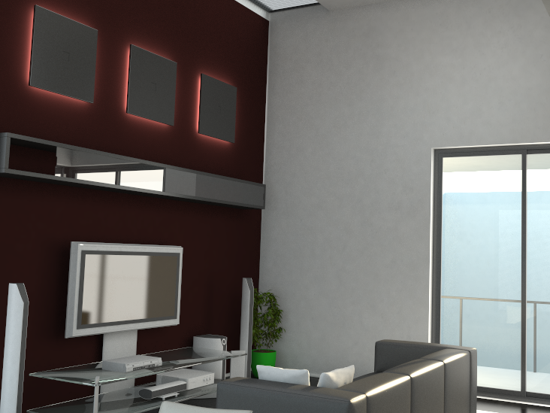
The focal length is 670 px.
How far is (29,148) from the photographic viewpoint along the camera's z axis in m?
5.59

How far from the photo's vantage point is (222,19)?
7884 millimetres

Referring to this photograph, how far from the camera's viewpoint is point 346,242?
7935 millimetres

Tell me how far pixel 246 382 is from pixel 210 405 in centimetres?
248

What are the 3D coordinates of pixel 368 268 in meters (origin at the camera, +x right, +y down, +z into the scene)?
(1.10, 0.73, 7.76)

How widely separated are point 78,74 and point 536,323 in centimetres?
514

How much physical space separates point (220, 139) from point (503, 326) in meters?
3.78

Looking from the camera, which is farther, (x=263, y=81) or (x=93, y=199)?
(x=263, y=81)

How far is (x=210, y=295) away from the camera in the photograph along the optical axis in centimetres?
765

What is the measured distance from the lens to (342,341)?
7855mm

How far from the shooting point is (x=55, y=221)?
19.1 ft

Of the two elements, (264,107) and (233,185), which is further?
(264,107)

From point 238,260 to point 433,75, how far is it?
318 centimetres

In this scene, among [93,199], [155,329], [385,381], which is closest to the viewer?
[385,381]

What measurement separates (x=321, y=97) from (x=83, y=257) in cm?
376

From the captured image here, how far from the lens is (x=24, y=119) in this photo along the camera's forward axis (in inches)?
218

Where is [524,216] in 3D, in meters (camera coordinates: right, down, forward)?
(2.66, 0.11, 6.97)

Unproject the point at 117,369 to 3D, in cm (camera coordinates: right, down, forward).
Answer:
(-131, 136, 565)

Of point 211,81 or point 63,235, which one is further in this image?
point 211,81

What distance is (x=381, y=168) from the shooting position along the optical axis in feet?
25.5

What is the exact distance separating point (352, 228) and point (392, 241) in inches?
21.3

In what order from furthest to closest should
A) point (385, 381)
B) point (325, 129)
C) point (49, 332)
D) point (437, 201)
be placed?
1. point (325, 129)
2. point (437, 201)
3. point (49, 332)
4. point (385, 381)

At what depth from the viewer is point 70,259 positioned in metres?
5.77
